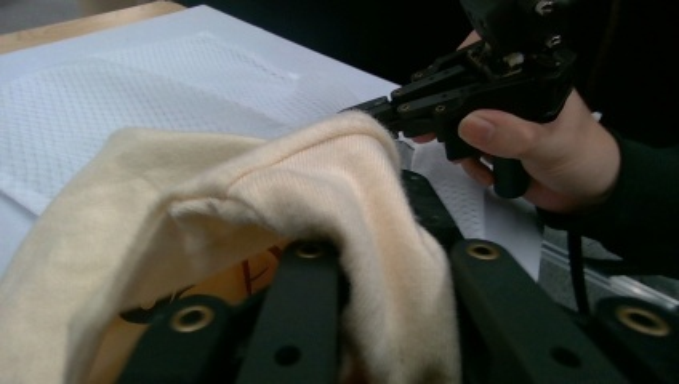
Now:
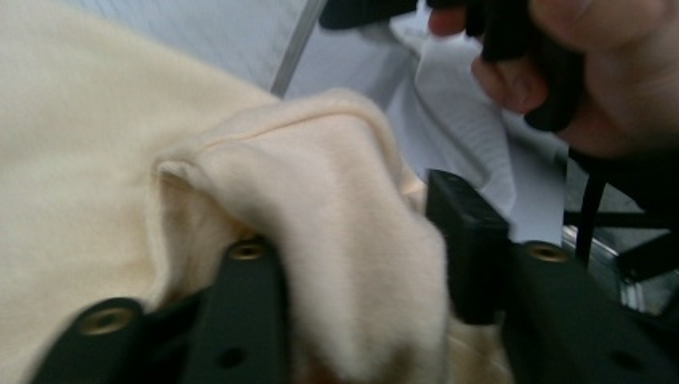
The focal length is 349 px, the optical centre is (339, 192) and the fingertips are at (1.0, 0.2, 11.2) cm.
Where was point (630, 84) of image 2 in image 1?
[545, 169]
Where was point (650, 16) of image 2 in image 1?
[528, 140]
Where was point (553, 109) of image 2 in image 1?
[510, 184]
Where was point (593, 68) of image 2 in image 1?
[522, 161]
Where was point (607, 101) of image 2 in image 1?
[540, 179]
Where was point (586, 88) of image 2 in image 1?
[527, 172]
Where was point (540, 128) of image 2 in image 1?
[505, 196]
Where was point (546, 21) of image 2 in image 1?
[471, 143]
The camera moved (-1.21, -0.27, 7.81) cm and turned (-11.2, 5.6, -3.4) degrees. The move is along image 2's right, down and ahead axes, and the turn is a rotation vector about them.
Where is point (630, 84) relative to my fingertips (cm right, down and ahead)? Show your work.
Same point in image 1: (545, 169)
Lens distortion: small
Corrected for the turn = (545, 169) rotated by (11.2, -5.6, 3.4) degrees = (509, 113)
Disparity in x = 509 - 630 = -121 px
Pixels from centre = 509 - 339 = 170 px
Depth = (focal length × move right - pixels from centre × move ahead) / disparity = (349 × (-1.21) - 170 × 7.81) / (-121) = (-422.29 - 1327.7) / (-121) = -1749.99 / (-121) = 14.5 cm
Right of the camera ≈ 12.2 cm
Down from the camera ≈ -4.6 cm
From the fingertips = (right, down, depth) - fingertips = (12.2, -4.6, 14.5) - (1.0, 0.2, 11.2) = (11.2, -4.8, 3.3) cm
Between the fingers? no
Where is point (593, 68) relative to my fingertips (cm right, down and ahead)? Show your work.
Same point in image 1: (522, 161)
Lens distortion: small
Corrected for the turn = (522, 161) rotated by (11.2, -5.6, 3.4) degrees = (489, 103)
Disparity in x = 489 - 593 = -104 px
Pixels from centre = 489 - 339 = 150 px
Depth = (focal length × move right - pixels from centre × move ahead) / disparity = (349 × (-1.21) - 150 × 7.81) / (-104) = (-422.29 - 1171.5) / (-104) = -1593.79 / (-104) = 15.3 cm
Right of the camera ≈ 11.3 cm
Down from the camera ≈ -5.5 cm
From the fingertips = (right, down, depth) - fingertips = (11.3, -5.5, 15.3) - (1.0, 0.2, 11.2) = (10.3, -5.7, 4.1) cm
Between the fingers? no
